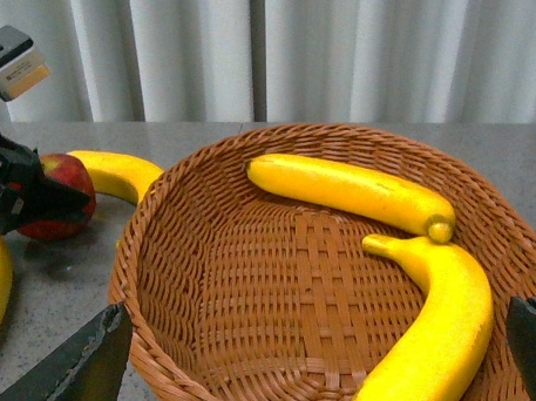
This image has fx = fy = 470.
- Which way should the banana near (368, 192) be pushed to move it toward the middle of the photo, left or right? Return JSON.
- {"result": "left"}
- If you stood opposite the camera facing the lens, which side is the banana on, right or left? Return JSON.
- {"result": "left"}
